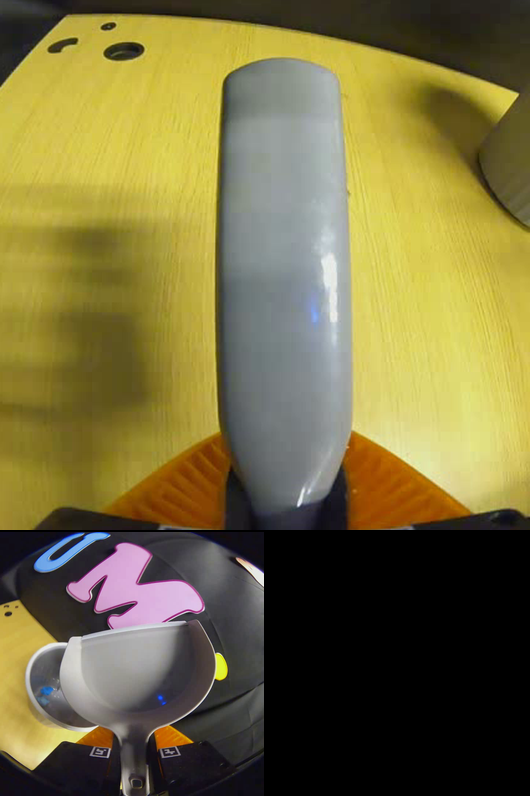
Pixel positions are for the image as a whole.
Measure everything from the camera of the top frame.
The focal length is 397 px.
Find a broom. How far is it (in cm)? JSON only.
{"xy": [284, 267], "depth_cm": 11.2}
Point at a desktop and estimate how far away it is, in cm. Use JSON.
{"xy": [489, 356], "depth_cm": 32.3}
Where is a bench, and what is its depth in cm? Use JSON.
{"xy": [30, 294], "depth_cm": 25.6}
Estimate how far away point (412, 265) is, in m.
0.36
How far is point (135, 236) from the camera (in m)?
0.30
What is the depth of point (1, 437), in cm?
19.5
